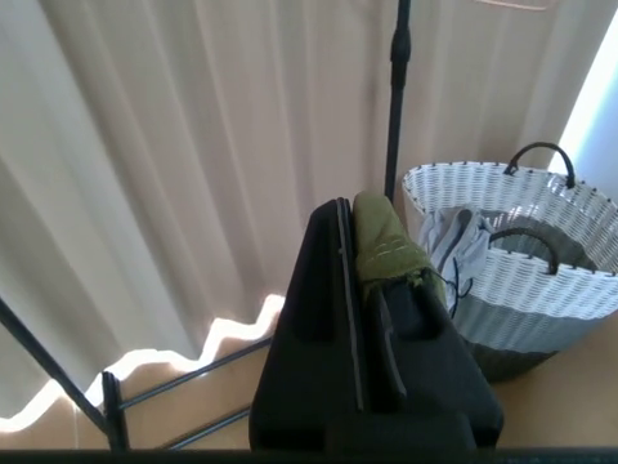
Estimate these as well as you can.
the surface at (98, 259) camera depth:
0.960 m
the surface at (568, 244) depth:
1.028 m
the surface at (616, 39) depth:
1.146 m
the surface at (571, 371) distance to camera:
1.102 m
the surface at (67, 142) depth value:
0.670 m
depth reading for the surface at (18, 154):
0.758 m
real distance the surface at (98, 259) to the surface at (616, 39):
1.469 m
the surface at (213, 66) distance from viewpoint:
0.796 m
